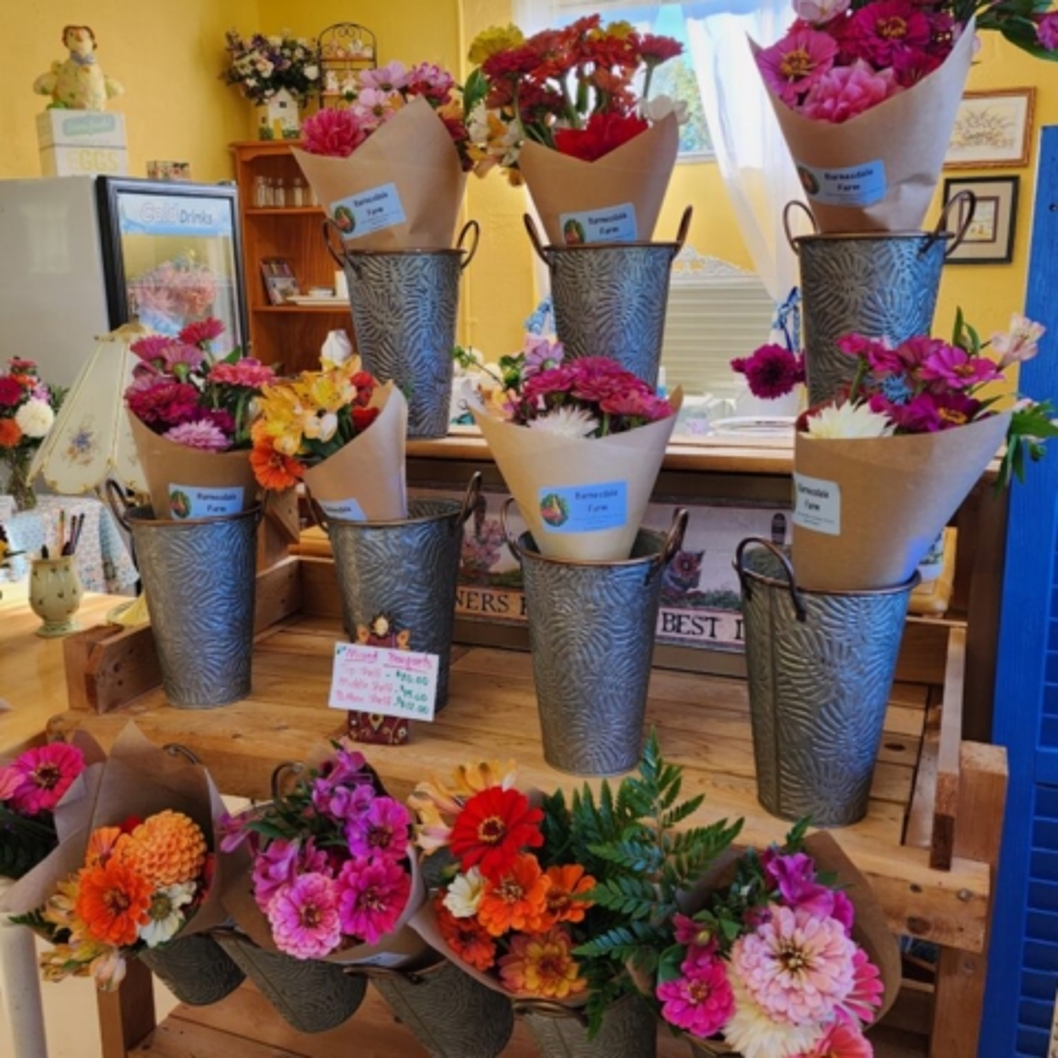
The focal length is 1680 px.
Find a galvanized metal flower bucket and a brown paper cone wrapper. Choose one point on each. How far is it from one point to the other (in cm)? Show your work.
Galvanized metal flower bucket: at (816, 686), depth ≈ 171.1 cm
Brown paper cone wrapper: at (884, 142), depth ≈ 177.2 cm
Gap across the image ≈ 57.4 cm
Depth gap = 177.2 − 171.1 = 6.1 cm
Distance = √(gap across the image² + depth gap²) = √(57.4² + 6.1²) = 57.7 cm
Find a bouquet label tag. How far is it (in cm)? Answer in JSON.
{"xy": [384, 682], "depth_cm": 192.9}
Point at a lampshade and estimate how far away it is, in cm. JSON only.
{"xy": [95, 424], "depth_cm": 267.6}
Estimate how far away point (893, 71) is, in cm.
176.1
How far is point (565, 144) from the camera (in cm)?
194.4
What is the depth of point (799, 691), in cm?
172.0
